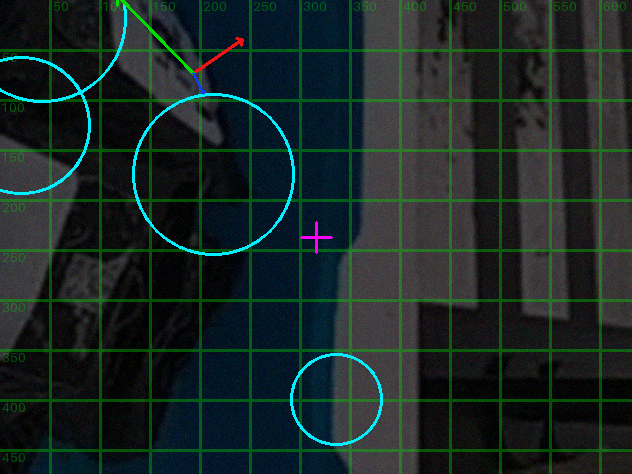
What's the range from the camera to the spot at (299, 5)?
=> 12.1 inches
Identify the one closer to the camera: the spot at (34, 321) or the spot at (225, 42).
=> the spot at (34, 321)
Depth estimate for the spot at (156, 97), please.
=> 9.2 inches
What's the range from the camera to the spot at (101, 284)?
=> 8.7 inches
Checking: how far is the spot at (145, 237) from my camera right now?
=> 9.2 inches
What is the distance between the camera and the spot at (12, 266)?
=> 8.0 inches
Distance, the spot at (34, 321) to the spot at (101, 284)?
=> 0.8 inches
